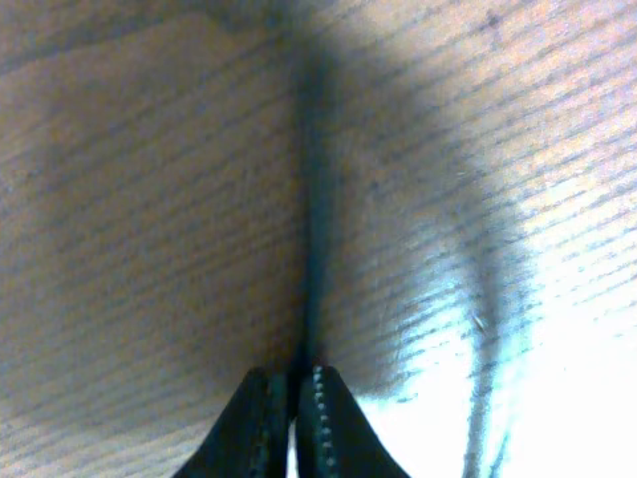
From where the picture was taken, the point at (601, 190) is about 9.0 centimeters away.
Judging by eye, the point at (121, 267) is 8.9 centimeters from the camera.
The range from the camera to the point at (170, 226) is 8.8 centimeters.
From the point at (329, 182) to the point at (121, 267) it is 4.7 centimeters.
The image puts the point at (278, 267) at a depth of 9.0 centimeters.
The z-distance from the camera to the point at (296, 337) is 9.3 centimeters.
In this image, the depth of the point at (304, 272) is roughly 9.1 centimeters.
